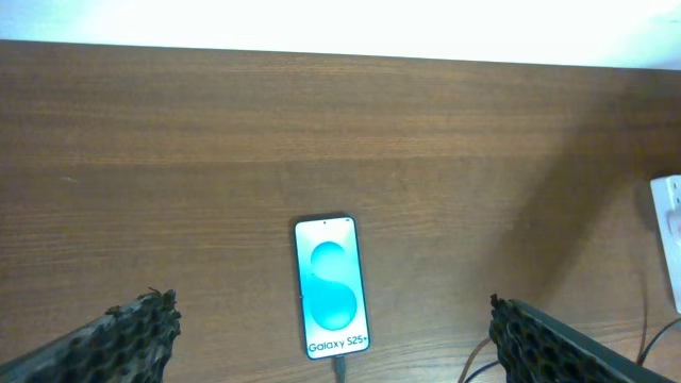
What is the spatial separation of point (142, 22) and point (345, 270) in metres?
0.365

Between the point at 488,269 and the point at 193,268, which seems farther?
the point at 488,269

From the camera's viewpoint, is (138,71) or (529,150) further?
(529,150)

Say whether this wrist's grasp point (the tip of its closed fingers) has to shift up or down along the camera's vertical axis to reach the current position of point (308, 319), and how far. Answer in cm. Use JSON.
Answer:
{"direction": "down", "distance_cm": 11.3}

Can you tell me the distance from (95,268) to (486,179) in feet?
1.620

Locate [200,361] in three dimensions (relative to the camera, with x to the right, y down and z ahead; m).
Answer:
(-0.153, 0.183, 0.372)

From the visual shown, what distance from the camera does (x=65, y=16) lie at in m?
0.364

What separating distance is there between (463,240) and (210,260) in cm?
32.0

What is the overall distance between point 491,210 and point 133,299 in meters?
0.454

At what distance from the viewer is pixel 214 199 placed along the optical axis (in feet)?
1.333

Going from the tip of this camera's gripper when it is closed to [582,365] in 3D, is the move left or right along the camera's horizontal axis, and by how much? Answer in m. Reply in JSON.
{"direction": "right", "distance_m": 0.047}

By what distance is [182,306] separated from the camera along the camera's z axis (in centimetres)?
37.8

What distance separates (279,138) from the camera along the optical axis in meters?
0.435

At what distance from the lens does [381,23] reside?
0.423 m

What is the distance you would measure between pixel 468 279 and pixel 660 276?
0.321 metres

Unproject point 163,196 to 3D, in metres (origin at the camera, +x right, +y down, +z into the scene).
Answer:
(-0.204, 0.005, 0.395)

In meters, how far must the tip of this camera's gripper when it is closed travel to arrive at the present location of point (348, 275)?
0.324

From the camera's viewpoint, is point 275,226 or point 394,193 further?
point 394,193

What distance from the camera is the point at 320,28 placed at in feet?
1.376

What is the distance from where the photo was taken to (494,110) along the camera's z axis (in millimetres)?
509

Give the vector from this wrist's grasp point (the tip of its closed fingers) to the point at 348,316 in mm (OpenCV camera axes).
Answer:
(9, 112, 308)

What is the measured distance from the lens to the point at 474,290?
45.1 cm

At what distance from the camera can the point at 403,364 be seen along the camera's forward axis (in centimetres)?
41.6

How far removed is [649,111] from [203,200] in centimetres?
71.2

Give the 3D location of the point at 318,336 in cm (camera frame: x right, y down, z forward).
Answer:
(-2.6, 16.5, 39.5)
